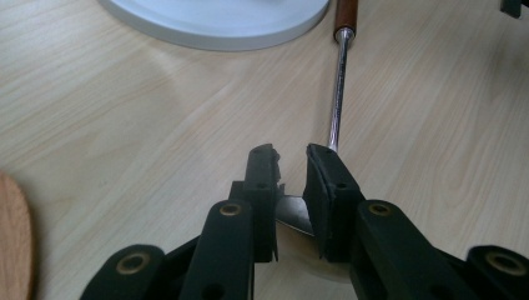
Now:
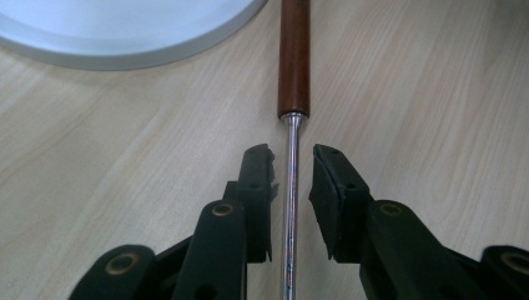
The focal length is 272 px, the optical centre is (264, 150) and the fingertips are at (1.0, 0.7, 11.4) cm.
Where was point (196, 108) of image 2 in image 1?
[259, 85]
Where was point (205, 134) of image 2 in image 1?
[264, 105]
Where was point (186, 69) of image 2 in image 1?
[254, 57]
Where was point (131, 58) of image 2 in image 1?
[216, 40]
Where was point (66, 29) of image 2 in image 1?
[173, 12]
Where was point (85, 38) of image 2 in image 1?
[185, 21]
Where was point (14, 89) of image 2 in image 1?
[125, 49]
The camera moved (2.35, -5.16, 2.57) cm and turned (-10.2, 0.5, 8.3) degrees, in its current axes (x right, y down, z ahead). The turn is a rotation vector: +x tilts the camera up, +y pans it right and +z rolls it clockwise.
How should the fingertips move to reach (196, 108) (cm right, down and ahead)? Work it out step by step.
Same point in image 1: (259, 85)
Lens distortion: small
With the camera's turn undone = (259, 85) rotated by (10.2, -0.5, -8.3) degrees = (243, 33)
Shift in y = 33 - 108 = -75 px
Pixels from centre = 33 - 150 = -117 px
Depth = (focal length * move down - pixels from centre * move ahead) / shift = (272 * (-5.16) - (-117) * 2.57) / (-75) = (-1403.52 - (-300.69)) / (-75) = -1102.83 / (-75) = 14.7 cm
Right of the camera = (x - centre x) * depth / focal length = (196 - 264) * 14.7 / 272 = -3.7 cm
Down from the camera = (y - centre y) * depth / focal length = (108 - 150) * 14.7 / 272 = -2.3 cm
From the fingertips = (right, down, depth) - fingertips = (-3.7, -2.3, 14.7) - (1.0, 0.7, 11.4) = (-4.7, -3.0, 3.3) cm
Would the fingertips close on that exact spot? no
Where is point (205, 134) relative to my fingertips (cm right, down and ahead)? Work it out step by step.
Same point in image 1: (264, 105)
Lens distortion: small
With the camera's turn undone = (264, 105) rotated by (10.2, -0.5, -8.3) degrees = (251, 54)
Shift in y = 54 - 134 = -80 px
Pixels from centre = 54 - 150 = -96 px
Depth = (focal length * move down - pixels from centre * move ahead) / shift = (272 * (-5.16) - (-96) * 2.57) / (-80) = (-1403.52 - (-246.72)) / (-80) = -1156.8 / (-80) = 14.5 cm
Right of the camera = (x - centre x) * depth / focal length = (205 - 264) * 14.5 / 272 = -3.1 cm
Down from the camera = (y - centre y) * depth / focal length = (134 - 150) * 14.5 / 272 = -0.9 cm
From the fingertips = (right, down, depth) - fingertips = (-3.1, -0.9, 14.5) - (1.0, 0.7, 11.4) = (-4.1, -1.6, 3.1) cm
Would the fingertips close on that exact spot? no
